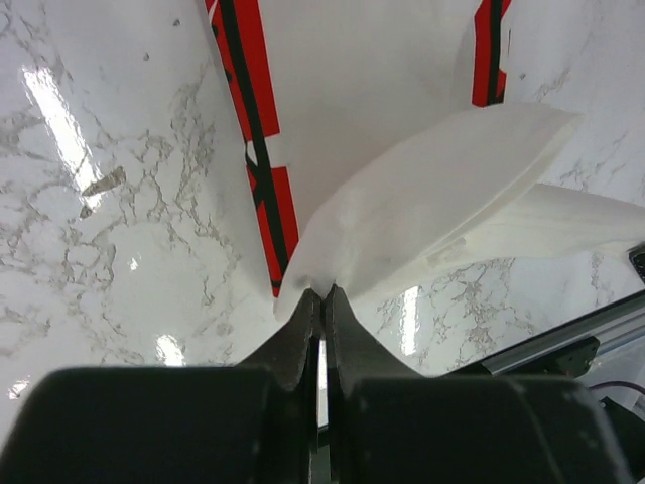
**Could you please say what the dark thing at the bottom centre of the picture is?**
A black robot gripper.

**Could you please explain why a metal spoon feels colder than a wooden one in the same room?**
Metal conducts heat away from your hand faster than wood does, so it feels colder even at the same temperature.

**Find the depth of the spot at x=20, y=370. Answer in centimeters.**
25.4 centimeters

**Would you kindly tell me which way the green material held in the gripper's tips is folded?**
The material held in the gripper's tips is actually white, not green, and it is folded upward and over to the right.

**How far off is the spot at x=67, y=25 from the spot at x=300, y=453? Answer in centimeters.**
21.2 centimeters

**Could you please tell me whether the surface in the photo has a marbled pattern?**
Yes, it does.

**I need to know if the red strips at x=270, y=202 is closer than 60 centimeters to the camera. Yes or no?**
Yes

